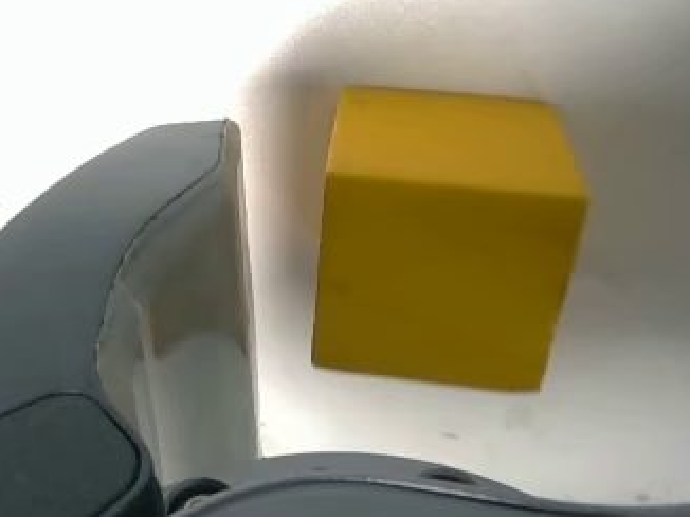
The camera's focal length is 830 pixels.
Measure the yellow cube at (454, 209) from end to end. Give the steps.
Actual size ≈ 5.3 cm
Endpoints: (439, 379), (465, 96)
Size in pixels = √((465 − 439)² + (379 − 96)²) = 284 px
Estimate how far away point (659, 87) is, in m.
0.15
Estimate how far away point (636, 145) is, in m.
0.16
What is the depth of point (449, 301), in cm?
13.7
